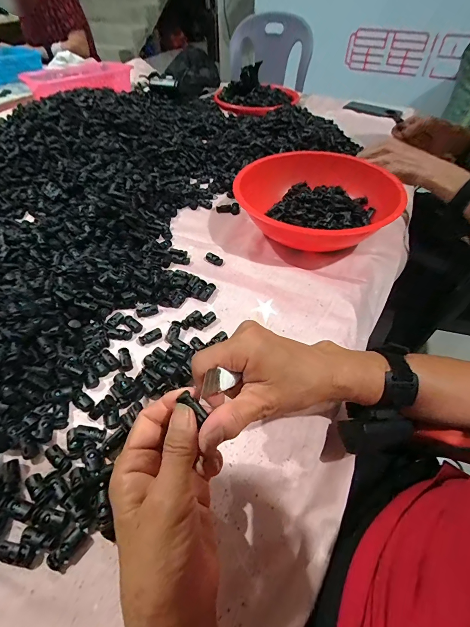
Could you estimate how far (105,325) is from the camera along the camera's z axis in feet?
1.273

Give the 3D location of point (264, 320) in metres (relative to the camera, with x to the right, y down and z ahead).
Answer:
(0.038, 0.009, 0.398)

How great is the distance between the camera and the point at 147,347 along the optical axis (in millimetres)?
372

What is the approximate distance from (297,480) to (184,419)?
13.1cm

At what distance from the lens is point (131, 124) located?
2.070 ft

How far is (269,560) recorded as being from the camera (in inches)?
9.49

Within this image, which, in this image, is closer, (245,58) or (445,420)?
(445,420)

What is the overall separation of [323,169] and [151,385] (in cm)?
45.9

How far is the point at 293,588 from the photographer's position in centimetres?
23.7

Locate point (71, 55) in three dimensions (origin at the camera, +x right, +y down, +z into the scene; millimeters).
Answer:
(-575, -908, 1100)

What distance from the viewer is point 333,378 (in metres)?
0.258

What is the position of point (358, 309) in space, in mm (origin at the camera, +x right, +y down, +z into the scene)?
(167, -5, 423)

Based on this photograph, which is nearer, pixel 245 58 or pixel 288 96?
pixel 288 96

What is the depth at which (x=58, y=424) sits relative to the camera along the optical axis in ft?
1.000

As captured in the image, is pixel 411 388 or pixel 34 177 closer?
pixel 411 388

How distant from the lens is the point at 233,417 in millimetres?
215

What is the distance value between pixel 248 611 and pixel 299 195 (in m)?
0.517

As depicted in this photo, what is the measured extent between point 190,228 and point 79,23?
1324mm

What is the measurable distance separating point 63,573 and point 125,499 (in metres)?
0.114

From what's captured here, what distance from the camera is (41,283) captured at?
15.38 inches

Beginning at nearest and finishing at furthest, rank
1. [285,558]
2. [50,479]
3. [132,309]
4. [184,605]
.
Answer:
[184,605], [285,558], [50,479], [132,309]

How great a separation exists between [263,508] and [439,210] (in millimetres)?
560

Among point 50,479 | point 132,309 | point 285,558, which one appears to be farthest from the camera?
point 132,309
